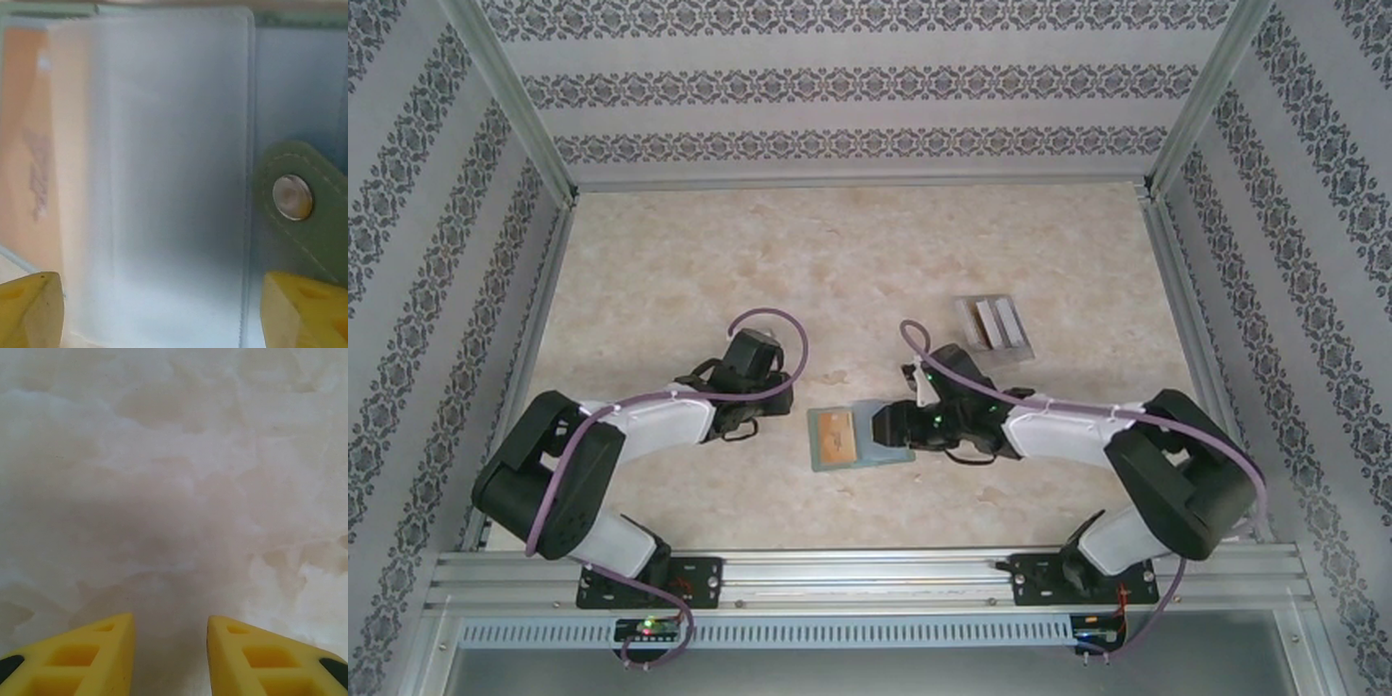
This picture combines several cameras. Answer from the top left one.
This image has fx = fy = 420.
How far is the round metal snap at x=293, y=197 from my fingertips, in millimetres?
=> About 36 millimetres.
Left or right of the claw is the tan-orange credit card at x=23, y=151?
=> Left, that's it.
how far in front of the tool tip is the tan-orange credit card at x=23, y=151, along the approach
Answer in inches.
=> 3.0 inches.
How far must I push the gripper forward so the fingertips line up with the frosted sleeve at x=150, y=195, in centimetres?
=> About 3.0 centimetres.
